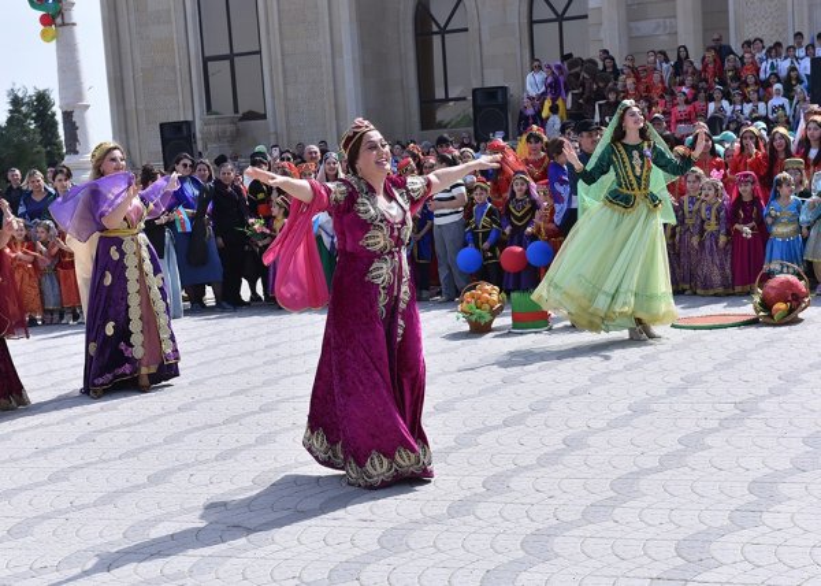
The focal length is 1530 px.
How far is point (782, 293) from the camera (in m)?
11.09
